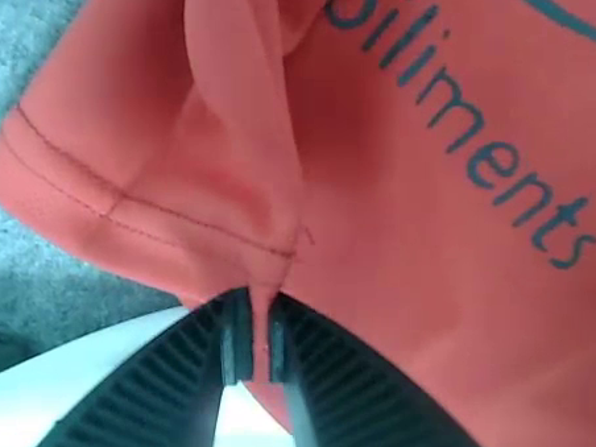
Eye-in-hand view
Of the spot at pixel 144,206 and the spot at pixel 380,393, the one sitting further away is the spot at pixel 144,206.
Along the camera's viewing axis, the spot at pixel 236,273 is 142 millimeters out.
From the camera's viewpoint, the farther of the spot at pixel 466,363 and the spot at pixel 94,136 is the spot at pixel 466,363.
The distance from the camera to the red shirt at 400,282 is 151 millimeters.
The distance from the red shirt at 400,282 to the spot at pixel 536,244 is 34 millimeters.
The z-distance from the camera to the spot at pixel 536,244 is 147 millimeters.
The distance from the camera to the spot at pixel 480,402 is 161 millimeters.
